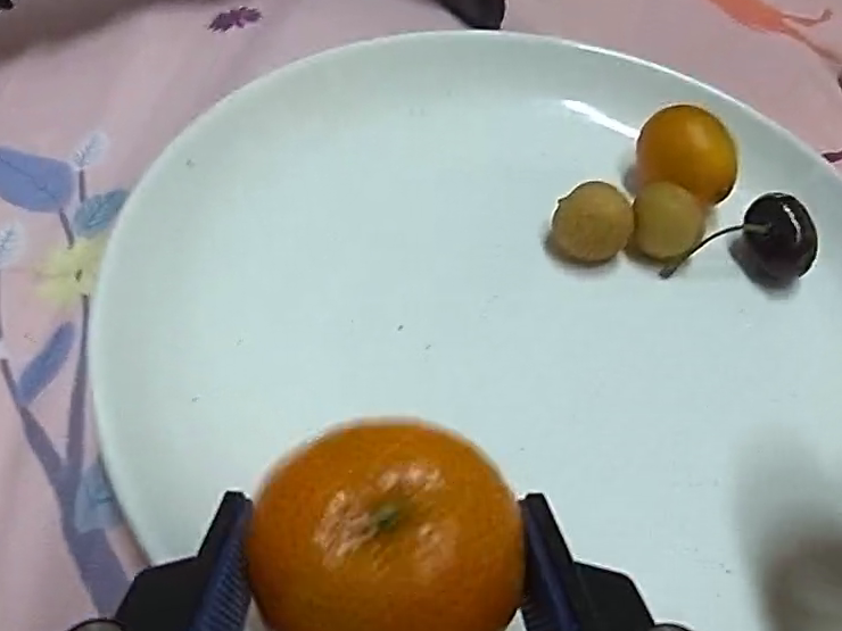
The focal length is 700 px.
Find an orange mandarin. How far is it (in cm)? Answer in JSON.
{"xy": [387, 551], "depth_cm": 9.5}
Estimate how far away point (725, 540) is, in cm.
15.8
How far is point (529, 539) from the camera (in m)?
0.105
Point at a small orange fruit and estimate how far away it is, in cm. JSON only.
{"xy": [688, 151], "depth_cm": 21.4}
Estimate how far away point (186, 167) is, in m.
0.194
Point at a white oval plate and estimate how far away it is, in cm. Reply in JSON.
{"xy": [336, 316], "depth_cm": 19.6}
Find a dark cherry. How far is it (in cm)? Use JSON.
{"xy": [779, 233], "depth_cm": 20.3}
